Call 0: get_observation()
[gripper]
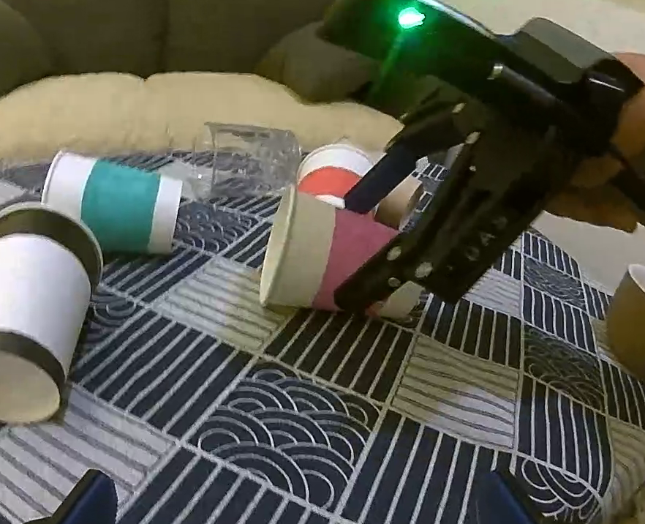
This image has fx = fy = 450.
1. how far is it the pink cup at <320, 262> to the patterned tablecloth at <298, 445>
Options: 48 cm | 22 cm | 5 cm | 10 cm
10 cm
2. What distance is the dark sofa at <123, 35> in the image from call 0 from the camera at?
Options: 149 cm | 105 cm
105 cm
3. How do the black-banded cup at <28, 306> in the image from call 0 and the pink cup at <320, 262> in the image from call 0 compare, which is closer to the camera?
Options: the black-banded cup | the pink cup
the black-banded cup
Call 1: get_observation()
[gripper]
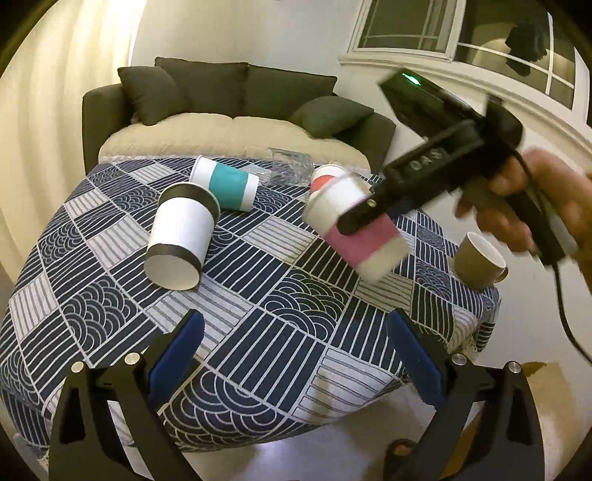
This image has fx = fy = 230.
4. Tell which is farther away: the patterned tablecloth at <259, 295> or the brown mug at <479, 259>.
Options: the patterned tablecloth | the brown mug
the brown mug
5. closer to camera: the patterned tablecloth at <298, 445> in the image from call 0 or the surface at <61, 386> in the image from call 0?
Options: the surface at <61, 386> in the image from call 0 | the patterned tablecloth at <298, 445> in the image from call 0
the surface at <61, 386> in the image from call 0
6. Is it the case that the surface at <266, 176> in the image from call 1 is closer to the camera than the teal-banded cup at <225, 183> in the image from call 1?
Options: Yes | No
No
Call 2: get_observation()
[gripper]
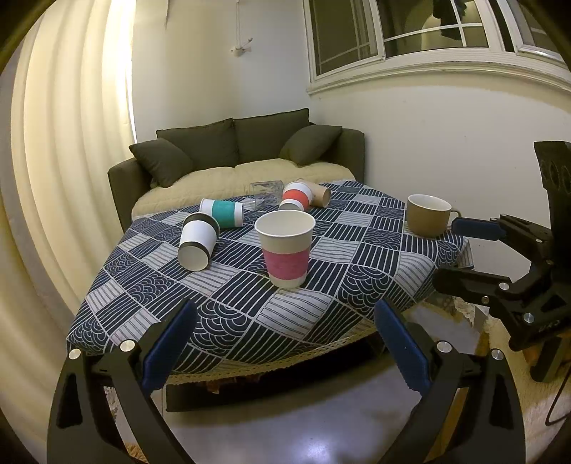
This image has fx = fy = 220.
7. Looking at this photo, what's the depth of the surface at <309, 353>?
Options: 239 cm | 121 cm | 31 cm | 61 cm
31 cm
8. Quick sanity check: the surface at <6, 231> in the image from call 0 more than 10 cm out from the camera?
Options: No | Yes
Yes
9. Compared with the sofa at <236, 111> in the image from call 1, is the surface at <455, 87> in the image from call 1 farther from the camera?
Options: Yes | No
No
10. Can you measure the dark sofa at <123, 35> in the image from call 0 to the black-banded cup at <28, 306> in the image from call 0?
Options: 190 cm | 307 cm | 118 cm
118 cm
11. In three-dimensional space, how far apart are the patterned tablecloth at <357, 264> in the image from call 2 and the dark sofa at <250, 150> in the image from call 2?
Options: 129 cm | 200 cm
129 cm
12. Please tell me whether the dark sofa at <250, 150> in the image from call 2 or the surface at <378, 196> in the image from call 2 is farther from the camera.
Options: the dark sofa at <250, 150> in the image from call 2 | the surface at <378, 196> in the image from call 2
the dark sofa at <250, 150> in the image from call 2
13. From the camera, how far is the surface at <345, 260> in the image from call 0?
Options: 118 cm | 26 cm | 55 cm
26 cm
